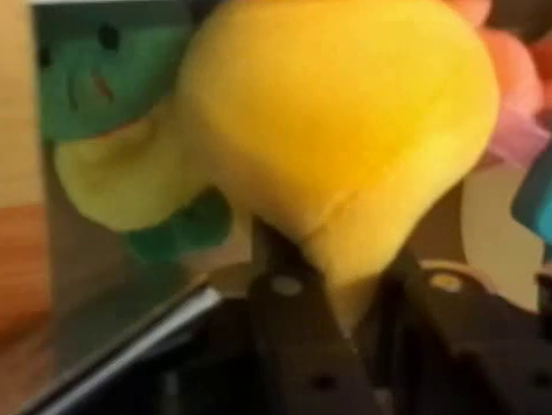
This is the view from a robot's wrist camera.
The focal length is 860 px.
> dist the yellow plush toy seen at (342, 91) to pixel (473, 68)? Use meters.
Roughly 0.023 meters.
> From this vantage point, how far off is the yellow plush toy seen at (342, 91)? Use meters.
It's roughly 0.133 meters from the lens.
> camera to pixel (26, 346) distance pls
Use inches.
Looks like 4.2 inches.
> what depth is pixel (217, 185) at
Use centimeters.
That's 14.7 centimeters.
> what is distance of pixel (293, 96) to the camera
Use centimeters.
Maybe 13.4 centimeters.
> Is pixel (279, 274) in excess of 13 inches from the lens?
No.
